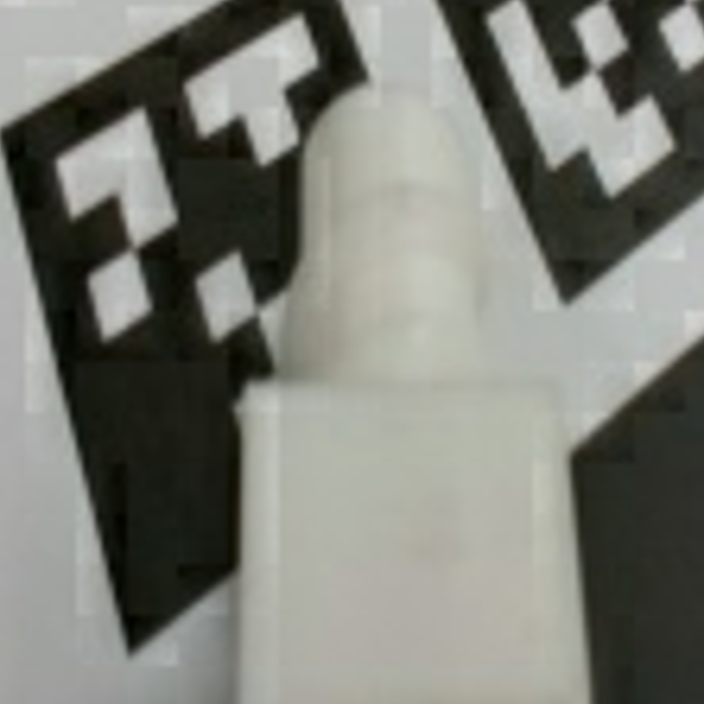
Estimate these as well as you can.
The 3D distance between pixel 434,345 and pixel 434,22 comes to 55 mm.
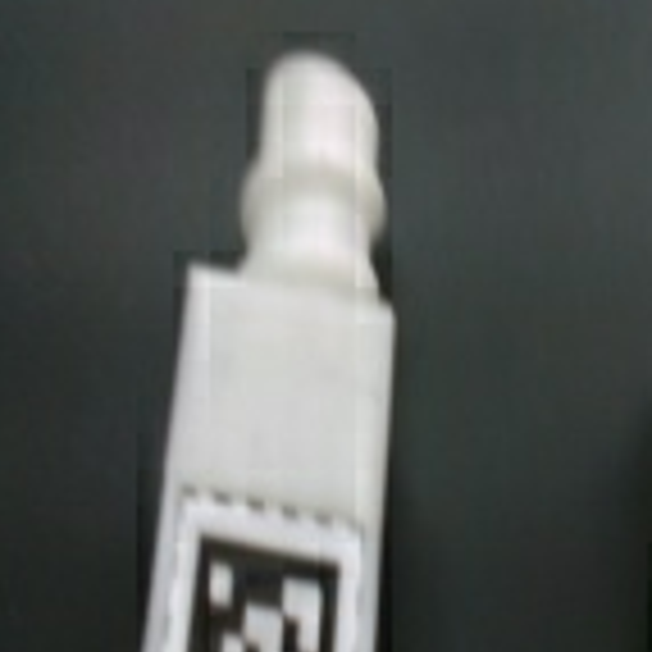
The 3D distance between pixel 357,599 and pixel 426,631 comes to 32 mm.
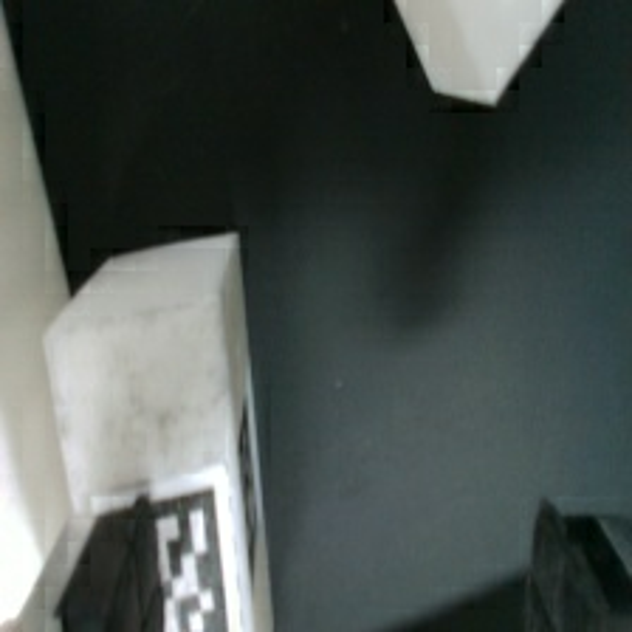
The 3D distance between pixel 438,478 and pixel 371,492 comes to 18 mm.
